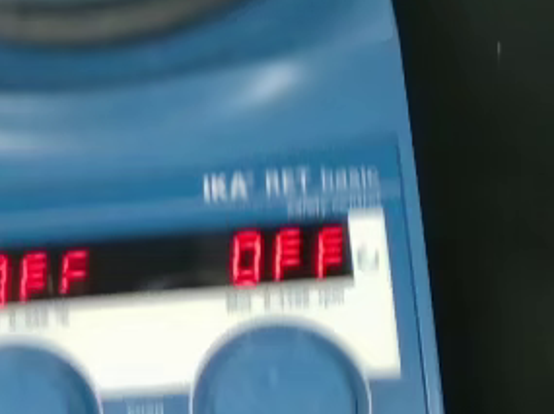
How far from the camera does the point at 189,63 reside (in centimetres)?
30.6

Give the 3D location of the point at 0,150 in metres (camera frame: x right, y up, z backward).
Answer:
(-0.070, 0.014, -0.297)

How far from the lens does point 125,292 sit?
28.5 cm

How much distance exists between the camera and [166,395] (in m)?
0.279

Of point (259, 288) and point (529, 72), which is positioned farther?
point (529, 72)

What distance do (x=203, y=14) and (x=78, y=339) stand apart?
91mm

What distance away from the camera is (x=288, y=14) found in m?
0.313

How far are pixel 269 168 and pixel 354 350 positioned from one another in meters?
0.050

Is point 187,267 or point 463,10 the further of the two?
point 463,10

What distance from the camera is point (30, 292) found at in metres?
0.285

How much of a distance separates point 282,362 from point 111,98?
0.081m

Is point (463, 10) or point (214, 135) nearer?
point (214, 135)

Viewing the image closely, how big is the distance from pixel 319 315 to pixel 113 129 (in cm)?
7.1

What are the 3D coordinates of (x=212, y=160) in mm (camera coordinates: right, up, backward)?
(-16, 12, -296)

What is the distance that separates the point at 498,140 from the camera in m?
0.361

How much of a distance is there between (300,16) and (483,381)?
108mm

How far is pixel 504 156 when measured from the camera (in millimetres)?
358

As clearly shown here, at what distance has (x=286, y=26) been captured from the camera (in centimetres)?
31.1

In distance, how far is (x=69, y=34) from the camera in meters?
0.303

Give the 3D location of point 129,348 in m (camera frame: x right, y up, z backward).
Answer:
(-0.035, -0.034, -0.282)
